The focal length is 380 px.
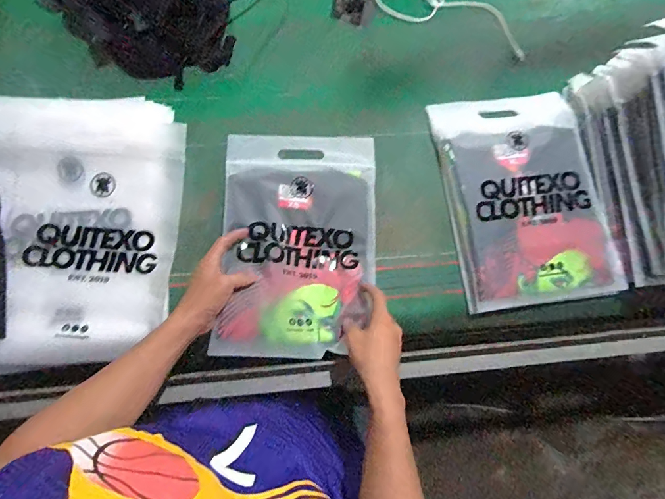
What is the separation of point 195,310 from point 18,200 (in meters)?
0.344

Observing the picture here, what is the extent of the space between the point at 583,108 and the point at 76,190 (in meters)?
0.842

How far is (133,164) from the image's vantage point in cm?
57.7

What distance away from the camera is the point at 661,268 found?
57.1 cm

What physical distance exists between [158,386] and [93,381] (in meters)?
0.073

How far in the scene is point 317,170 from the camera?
2.092ft

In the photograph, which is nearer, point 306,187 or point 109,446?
point 109,446

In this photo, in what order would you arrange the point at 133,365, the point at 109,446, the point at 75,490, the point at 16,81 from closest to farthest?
the point at 75,490 < the point at 109,446 < the point at 133,365 < the point at 16,81

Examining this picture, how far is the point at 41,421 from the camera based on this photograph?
40.0 cm

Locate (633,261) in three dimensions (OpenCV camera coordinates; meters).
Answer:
(0.462, 0.018, 0.605)

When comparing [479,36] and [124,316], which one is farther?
[479,36]

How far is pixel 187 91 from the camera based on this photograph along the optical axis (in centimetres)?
65.2

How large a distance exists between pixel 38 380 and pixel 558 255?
804 millimetres

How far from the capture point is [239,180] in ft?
2.023

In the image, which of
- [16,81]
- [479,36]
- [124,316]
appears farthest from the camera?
[479,36]

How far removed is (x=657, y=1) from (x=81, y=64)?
108.5cm

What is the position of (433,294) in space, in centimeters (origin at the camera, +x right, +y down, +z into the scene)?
(16.0, 7.1, 61.4)

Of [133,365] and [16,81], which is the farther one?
[16,81]

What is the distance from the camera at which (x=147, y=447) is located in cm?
33.1

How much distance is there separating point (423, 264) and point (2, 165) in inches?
26.21

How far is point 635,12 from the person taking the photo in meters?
0.753

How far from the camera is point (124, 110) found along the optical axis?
57.8 centimetres

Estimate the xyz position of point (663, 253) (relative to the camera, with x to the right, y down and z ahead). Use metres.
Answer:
(0.472, 0.005, 0.563)
